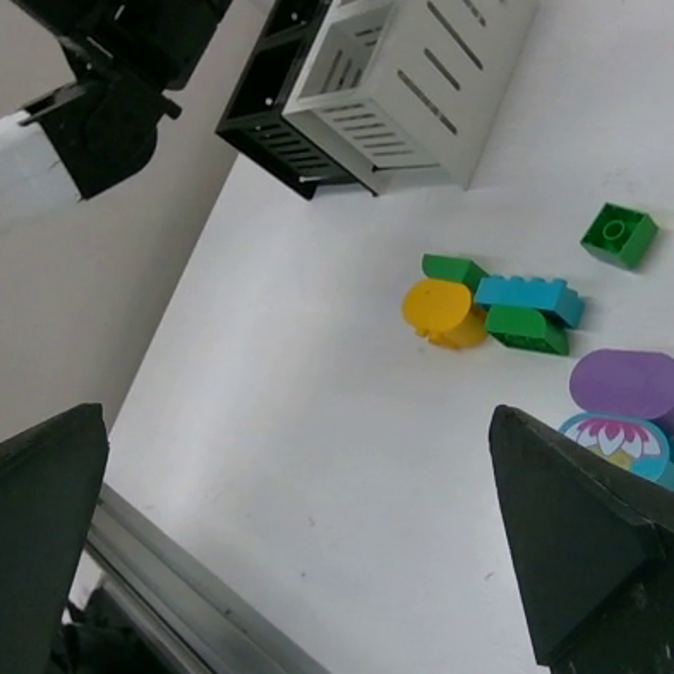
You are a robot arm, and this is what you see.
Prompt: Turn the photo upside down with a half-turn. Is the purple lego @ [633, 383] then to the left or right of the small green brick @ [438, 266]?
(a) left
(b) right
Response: a

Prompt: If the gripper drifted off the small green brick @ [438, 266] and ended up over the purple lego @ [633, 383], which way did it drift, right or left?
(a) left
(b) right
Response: b

